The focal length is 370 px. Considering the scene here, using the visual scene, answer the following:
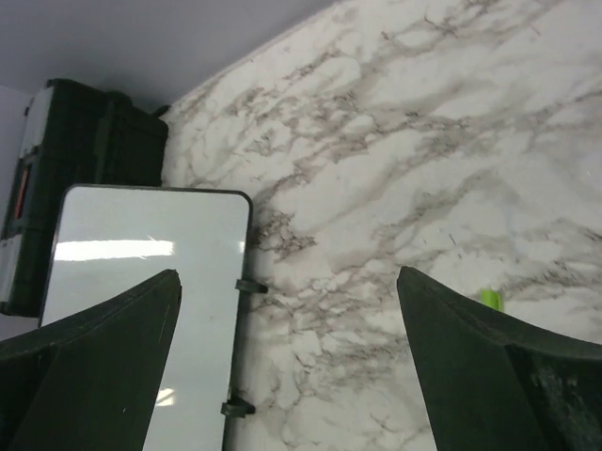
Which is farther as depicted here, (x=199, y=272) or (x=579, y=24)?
(x=199, y=272)

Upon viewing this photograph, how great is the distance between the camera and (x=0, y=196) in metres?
0.686

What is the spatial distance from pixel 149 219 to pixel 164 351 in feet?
1.396

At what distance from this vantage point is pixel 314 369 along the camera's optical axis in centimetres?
41.2

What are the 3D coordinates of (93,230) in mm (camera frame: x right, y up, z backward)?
(-301, -4, -526)

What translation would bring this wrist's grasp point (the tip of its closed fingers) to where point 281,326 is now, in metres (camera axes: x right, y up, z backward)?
(-0.021, -0.103, -0.307)

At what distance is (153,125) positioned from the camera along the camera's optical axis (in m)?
0.726

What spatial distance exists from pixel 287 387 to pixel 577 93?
40.6 cm

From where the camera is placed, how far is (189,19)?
0.550 m

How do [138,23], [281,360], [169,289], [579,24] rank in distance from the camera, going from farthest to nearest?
[138,23] → [281,360] → [579,24] → [169,289]

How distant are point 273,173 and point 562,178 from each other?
1.115 ft

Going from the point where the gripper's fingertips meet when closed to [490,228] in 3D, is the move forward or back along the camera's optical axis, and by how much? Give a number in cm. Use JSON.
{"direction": "forward", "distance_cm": 17.1}

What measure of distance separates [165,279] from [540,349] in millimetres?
111

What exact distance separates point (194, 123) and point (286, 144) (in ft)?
0.878

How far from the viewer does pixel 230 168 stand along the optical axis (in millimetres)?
589

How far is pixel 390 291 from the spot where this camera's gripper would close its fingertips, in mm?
245

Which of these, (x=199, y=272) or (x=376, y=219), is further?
(x=199, y=272)

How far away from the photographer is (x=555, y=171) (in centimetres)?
29.6

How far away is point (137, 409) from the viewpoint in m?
0.107

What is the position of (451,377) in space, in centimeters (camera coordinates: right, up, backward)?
(3.7, -3.8, -9.2)

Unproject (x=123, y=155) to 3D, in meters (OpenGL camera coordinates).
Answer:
(-0.325, 0.130, -0.663)

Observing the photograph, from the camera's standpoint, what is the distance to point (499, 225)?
1.038 feet

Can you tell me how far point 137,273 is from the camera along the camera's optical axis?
1.650 feet

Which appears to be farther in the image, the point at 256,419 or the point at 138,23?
the point at 138,23

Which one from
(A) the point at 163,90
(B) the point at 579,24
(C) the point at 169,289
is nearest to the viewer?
(C) the point at 169,289

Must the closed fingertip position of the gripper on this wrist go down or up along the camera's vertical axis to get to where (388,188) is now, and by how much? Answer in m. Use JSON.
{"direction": "up", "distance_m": 0.062}

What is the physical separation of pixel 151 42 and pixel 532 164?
588 millimetres
